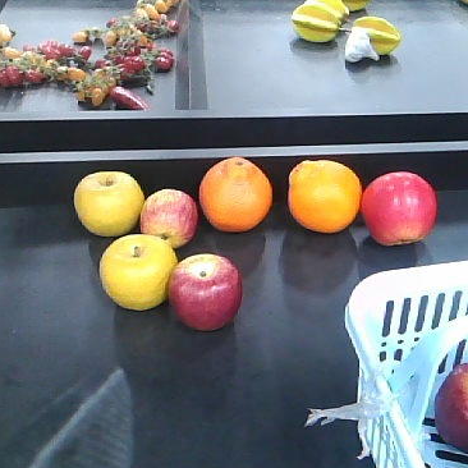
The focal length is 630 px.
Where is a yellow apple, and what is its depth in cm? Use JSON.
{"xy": [137, 270], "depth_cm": 65.8}
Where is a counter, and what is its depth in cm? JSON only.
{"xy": [235, 391], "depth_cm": 61.8}
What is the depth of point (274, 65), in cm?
119.1
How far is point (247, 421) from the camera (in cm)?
59.4
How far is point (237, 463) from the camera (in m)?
0.560
